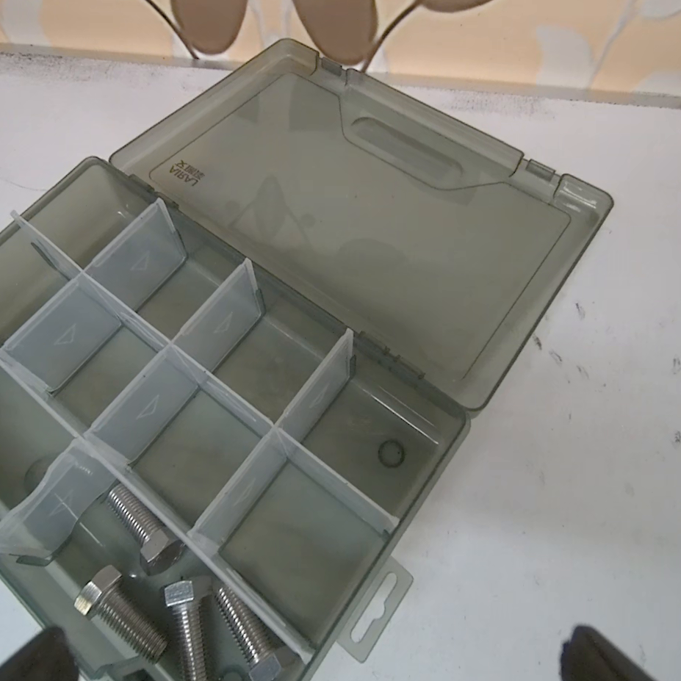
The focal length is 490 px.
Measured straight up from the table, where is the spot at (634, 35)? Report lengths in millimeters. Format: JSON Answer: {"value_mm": 27}
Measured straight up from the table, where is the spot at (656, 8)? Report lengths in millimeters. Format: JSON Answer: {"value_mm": 48}
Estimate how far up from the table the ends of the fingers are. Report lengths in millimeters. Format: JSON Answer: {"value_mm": 181}
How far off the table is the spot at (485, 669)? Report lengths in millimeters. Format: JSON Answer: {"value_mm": 0}
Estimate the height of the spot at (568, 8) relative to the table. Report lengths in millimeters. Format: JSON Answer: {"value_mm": 44}
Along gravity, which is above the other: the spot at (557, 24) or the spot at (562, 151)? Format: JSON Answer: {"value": "spot at (557, 24)"}
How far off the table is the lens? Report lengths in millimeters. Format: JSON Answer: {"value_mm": 288}
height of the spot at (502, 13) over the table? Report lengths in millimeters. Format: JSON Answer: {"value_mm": 36}
